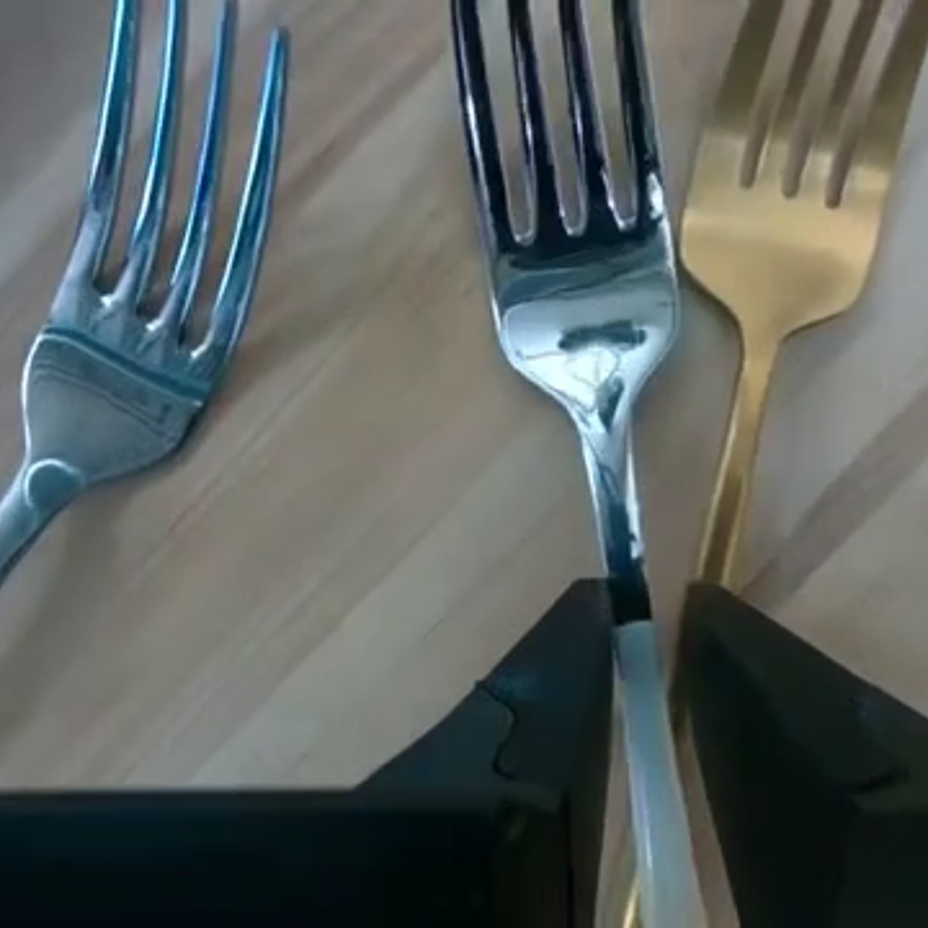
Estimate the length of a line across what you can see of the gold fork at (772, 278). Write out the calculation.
Real size ~ 2.2 cm
Endpoints: (681, 254), (858, 301)
Size in the image = sqrt((858 - 681)**2 + (301 - 254)**2) = 183 px
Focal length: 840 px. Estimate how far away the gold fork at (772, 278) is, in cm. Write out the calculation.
Distance = focal length * real size / size in the image = 840 * 2.2 / 183 = 10.1 cm
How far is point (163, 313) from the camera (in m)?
0.10
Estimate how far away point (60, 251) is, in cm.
10.3
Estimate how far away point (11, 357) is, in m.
0.10
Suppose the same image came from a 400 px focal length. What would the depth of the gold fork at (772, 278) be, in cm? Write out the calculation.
Distance = focal length * real size / size in the image = 400 * 2.2 / 183 = 4.8 cm
